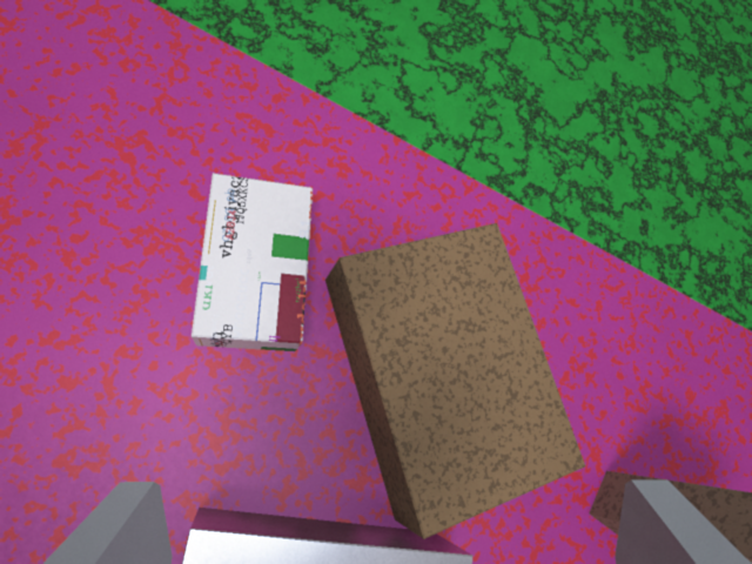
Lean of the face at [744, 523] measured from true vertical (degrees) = 0
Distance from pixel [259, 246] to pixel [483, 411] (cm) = 13.0
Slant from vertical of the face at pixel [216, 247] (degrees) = 90
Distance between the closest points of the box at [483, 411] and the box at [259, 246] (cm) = 1.3
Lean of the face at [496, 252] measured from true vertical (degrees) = 90
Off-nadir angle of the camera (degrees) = 22
